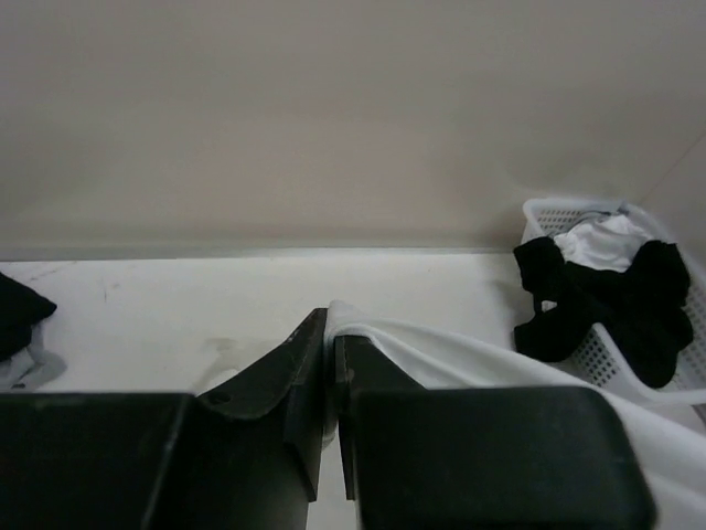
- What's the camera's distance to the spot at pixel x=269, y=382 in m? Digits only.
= 0.084
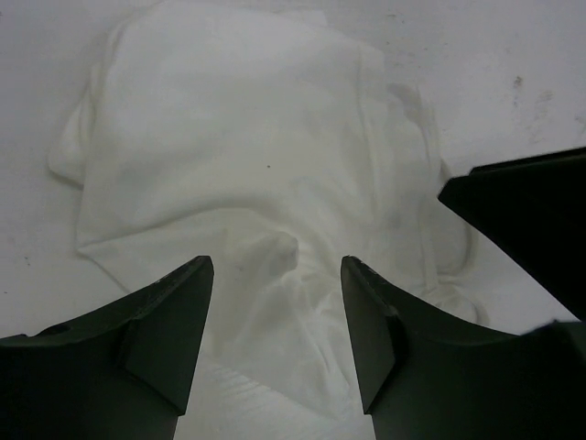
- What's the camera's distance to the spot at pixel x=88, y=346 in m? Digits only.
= 0.061
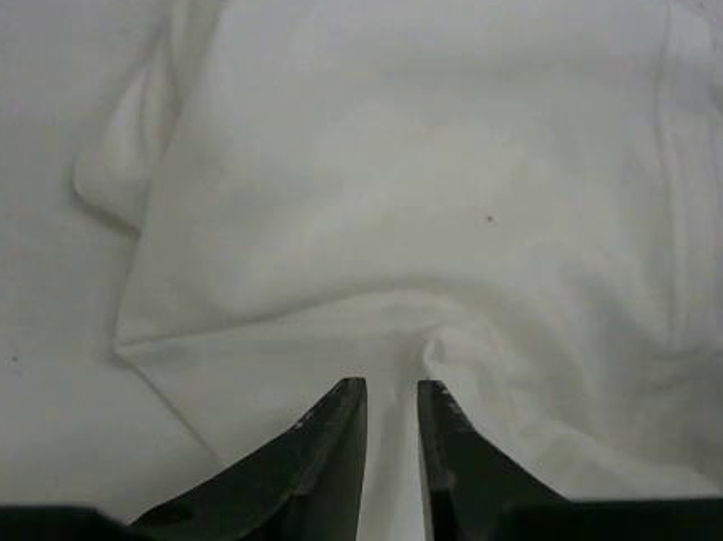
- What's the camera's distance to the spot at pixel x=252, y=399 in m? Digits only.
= 0.172
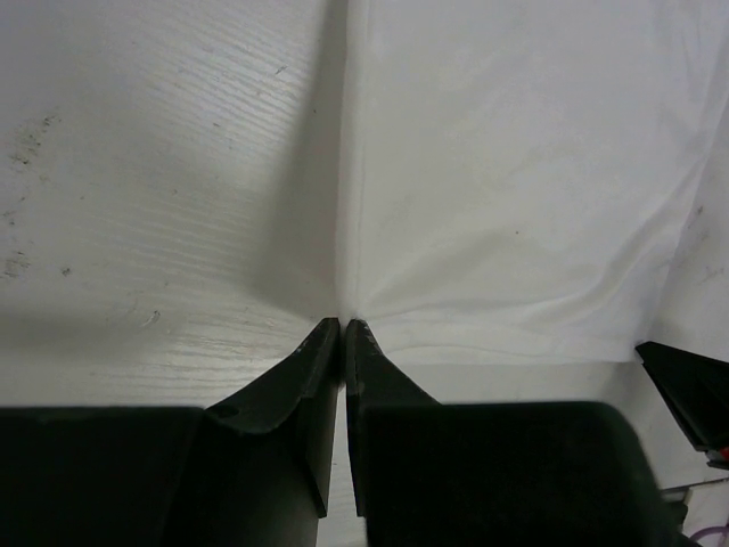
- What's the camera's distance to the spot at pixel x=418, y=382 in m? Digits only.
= 0.240
